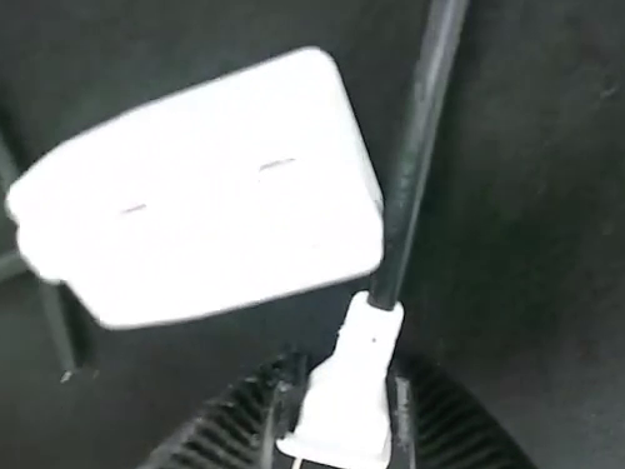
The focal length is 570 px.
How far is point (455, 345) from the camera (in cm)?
12.1
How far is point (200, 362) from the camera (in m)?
0.124
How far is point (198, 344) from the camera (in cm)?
12.1
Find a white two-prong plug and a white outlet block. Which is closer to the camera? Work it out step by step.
White two-prong plug: pixel (348, 405), depth ≈ 11.4 cm
White outlet block: pixel (205, 200), depth ≈ 9.1 cm
Depths: 9.1 < 11.4
Closer to the camera: white outlet block
